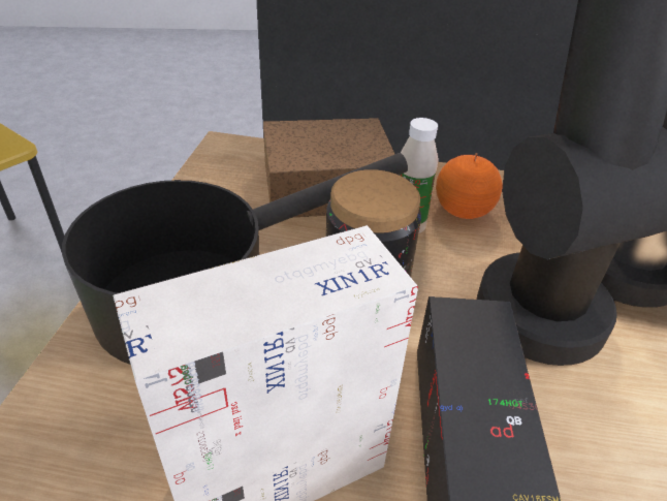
Report the point-to-point distance between the spot at (57, 158) and the box near (270, 377). Answer: 257 cm
whats closer to the camera the box near (270, 377) or the spot at (92, 188) Answer: the box near (270, 377)
The spot at (92, 188) is how far from the spot at (250, 428)? Answer: 228 cm
Depth reading at the spot at (544, 303)? Answer: 51 cm
How far into the scene is the spot at (569, 89), counting from the camera? Answer: 42 cm
Tell me the distance between the camera and the spot at (106, 248). Answer: 56 cm
